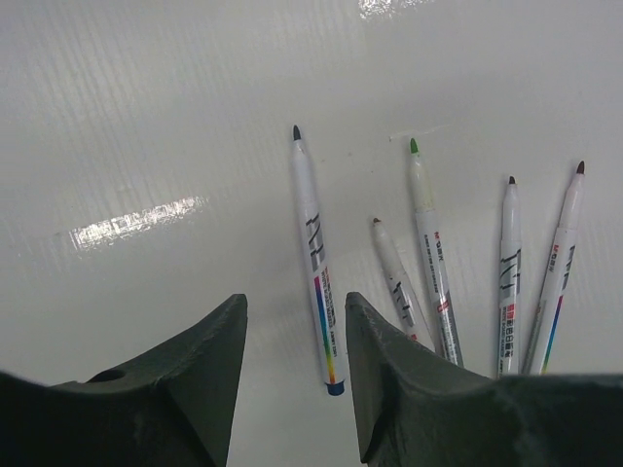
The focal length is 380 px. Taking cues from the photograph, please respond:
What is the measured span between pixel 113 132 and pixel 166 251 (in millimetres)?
59

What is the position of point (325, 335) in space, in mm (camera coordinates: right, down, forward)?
(5, 50, 191)

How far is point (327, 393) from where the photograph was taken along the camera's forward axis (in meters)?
0.200

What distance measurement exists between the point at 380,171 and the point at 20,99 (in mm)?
165

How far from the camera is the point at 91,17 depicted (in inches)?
6.39

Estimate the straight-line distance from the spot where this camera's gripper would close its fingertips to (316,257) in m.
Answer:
0.043

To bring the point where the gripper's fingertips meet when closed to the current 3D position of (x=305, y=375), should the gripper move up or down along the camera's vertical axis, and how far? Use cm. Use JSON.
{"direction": "down", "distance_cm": 4.7}

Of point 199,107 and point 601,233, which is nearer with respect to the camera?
point 199,107

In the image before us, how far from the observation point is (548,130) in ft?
0.641

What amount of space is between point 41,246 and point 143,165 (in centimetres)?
6.0

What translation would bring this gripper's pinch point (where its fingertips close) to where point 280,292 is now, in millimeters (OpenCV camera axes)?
(-10, 3, 41)

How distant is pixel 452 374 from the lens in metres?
0.074

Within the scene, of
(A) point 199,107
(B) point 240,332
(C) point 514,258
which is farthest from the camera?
(C) point 514,258

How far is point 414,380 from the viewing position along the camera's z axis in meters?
0.069

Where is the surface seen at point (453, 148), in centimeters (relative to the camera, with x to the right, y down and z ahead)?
(6.9, -4.5, 19.0)

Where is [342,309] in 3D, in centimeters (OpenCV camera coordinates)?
(1.3, 3.7, 19.5)

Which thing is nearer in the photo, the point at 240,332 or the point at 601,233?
the point at 240,332

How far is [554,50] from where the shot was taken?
0.190 meters

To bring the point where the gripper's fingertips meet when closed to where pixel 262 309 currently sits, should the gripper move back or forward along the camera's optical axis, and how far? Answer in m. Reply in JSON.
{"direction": "forward", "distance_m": 0.041}

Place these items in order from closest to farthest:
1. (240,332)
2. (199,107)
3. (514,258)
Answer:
(240,332) → (199,107) → (514,258)

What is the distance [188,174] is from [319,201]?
0.208ft

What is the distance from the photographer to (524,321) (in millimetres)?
209

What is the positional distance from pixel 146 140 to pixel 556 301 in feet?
0.731

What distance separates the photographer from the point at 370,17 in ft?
0.580

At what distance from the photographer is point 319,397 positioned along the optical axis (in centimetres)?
19.9

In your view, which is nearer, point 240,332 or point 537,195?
point 240,332
